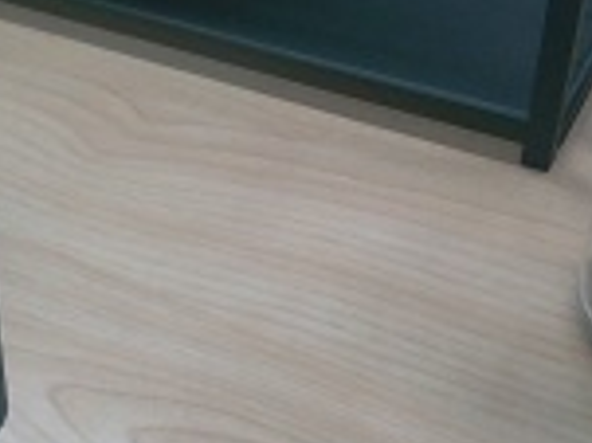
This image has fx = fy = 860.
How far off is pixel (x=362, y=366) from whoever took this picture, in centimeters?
21.6 cm.

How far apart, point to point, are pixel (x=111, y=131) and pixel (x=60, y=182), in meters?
0.030 m.

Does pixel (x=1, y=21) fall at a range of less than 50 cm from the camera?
Yes.

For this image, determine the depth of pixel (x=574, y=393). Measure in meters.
0.207 m.

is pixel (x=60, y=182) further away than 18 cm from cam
Yes.

